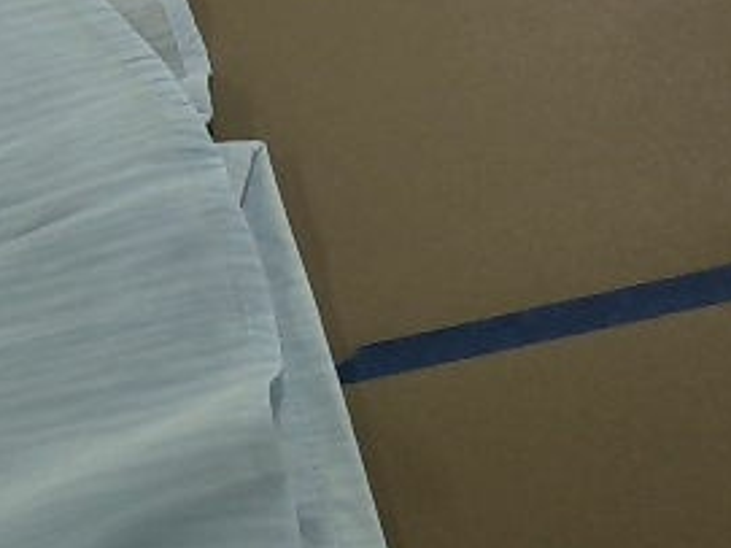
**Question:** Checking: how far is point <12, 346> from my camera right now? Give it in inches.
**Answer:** About 14.3 inches

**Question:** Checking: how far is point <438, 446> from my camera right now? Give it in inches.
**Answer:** About 13.2 inches

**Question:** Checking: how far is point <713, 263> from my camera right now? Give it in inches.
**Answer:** About 13.4 inches

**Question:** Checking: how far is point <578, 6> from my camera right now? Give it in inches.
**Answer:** About 14.6 inches

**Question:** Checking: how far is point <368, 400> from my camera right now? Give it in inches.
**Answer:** About 13.5 inches

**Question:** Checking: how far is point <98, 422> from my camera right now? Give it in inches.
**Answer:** About 13.8 inches

